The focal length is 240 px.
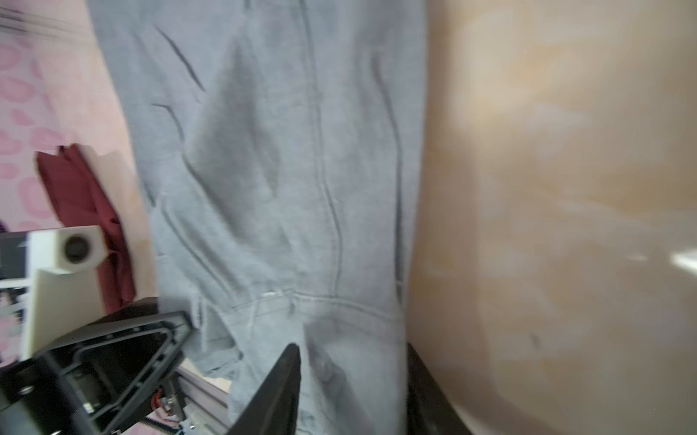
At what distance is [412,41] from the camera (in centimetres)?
6.5

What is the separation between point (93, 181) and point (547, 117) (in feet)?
1.800

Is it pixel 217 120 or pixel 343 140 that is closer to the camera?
pixel 343 140

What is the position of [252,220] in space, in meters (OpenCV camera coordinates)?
(-0.041, 0.001, 0.108)

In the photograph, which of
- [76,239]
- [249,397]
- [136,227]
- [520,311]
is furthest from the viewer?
[136,227]

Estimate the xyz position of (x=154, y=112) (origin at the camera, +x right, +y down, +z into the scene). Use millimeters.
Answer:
(-131, -68, 166)

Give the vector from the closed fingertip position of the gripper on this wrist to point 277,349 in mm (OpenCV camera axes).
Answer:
(-36, 15, 35)

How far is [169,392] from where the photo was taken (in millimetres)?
346

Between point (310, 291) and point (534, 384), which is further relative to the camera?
point (310, 291)

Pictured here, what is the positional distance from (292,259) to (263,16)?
8.3 cm

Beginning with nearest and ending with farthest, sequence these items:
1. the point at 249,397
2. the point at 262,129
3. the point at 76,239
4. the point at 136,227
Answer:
the point at 262,129 → the point at 249,397 → the point at 76,239 → the point at 136,227

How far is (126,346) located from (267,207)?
16.3cm

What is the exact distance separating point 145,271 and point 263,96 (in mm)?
357

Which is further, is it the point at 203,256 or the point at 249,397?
the point at 249,397

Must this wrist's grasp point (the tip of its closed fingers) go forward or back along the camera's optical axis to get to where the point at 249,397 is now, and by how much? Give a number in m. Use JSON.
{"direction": "forward", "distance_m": 0.065}

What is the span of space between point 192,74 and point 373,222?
0.121 m

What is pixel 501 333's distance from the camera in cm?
7.2

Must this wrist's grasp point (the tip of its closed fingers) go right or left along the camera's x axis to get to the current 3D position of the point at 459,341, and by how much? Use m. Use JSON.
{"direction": "right", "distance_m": 0.038}

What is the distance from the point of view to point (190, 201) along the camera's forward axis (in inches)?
4.53

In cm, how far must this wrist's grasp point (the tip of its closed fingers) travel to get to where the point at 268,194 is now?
6.8

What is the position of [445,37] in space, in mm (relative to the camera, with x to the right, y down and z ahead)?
(25, -43, 62)

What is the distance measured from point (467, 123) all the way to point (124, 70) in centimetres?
23.8

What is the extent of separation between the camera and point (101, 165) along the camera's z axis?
0.338 metres

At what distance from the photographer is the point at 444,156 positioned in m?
0.069

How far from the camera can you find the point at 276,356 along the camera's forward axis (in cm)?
13.2

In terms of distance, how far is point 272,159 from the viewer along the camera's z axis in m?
0.095

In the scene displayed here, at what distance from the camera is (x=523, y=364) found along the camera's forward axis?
2.76 inches
